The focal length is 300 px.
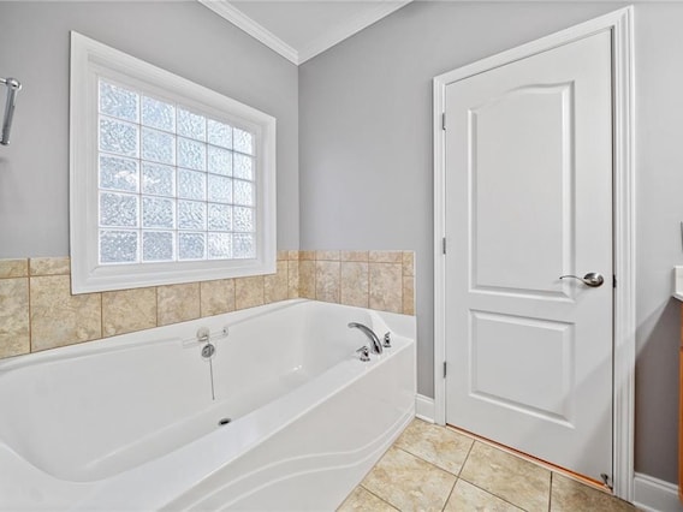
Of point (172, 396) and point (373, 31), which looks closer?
point (172, 396)

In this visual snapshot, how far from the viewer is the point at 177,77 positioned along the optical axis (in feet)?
5.49

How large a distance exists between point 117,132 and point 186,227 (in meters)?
0.61

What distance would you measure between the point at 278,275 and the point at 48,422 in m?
1.47

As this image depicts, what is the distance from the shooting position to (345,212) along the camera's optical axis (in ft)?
7.21

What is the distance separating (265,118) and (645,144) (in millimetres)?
2125

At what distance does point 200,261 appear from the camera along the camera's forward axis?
6.14 feet

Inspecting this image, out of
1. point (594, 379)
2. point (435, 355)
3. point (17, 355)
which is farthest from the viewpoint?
point (435, 355)

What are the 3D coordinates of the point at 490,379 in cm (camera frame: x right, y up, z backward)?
(80, -67, -165)

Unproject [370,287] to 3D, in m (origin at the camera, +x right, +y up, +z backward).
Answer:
(0.20, -0.22, -2.08)

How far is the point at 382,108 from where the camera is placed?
2.01 m

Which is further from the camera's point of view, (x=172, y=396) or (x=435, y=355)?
(x=435, y=355)

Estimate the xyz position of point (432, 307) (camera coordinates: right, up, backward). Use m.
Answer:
(0.54, -0.31, -1.84)

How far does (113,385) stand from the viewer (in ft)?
4.28

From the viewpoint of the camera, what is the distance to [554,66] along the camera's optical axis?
1446 mm

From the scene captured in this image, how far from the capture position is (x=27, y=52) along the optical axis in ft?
3.88

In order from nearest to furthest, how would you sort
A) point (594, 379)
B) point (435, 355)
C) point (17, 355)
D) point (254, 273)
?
1. point (17, 355)
2. point (594, 379)
3. point (435, 355)
4. point (254, 273)

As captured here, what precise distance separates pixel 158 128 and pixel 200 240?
705 millimetres

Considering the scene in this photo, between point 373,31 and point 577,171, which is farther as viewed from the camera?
point 373,31

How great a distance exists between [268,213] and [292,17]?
135cm

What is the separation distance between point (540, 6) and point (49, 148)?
2.38m

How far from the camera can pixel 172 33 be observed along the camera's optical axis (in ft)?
5.44

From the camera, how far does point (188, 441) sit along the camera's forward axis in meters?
1.41
